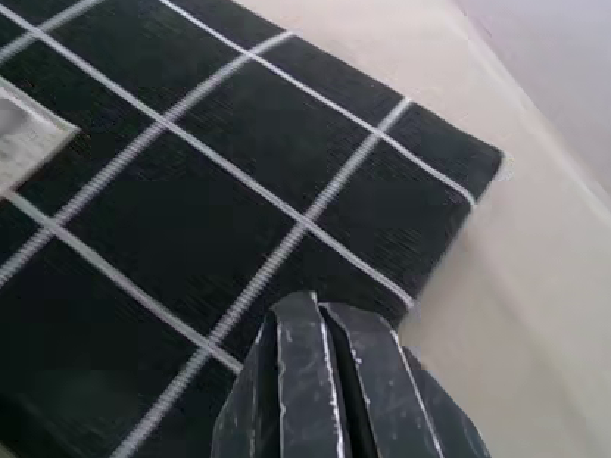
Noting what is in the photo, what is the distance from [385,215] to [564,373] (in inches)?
2.15

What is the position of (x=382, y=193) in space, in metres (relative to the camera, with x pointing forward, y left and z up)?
(0.132, -0.017, 0.008)

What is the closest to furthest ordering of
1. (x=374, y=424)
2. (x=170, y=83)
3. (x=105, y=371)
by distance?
(x=374, y=424)
(x=105, y=371)
(x=170, y=83)

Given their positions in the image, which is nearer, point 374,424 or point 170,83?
point 374,424

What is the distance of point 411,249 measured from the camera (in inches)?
5.02

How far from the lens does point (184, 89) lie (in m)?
0.134

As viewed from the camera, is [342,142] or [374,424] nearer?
[374,424]

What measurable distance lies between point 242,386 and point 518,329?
89 mm

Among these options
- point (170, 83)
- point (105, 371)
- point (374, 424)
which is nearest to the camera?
point (374, 424)

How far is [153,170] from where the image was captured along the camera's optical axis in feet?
0.393

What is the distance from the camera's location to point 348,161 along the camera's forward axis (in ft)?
0.441

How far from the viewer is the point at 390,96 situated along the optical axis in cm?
15.0

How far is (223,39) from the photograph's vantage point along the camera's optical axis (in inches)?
5.77

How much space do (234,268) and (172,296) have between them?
13 mm

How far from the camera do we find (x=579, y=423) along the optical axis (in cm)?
12.6

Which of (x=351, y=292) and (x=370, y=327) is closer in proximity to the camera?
(x=370, y=327)

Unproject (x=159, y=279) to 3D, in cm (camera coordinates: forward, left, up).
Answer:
(10.7, 2.7, -0.9)

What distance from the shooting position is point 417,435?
0.062 metres

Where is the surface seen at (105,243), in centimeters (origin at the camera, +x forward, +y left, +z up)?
(10.8, 3.8, -0.3)

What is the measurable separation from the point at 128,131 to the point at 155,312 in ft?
0.140

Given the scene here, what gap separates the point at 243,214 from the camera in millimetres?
119

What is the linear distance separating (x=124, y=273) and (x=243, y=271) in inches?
0.89

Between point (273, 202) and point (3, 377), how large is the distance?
0.061 m
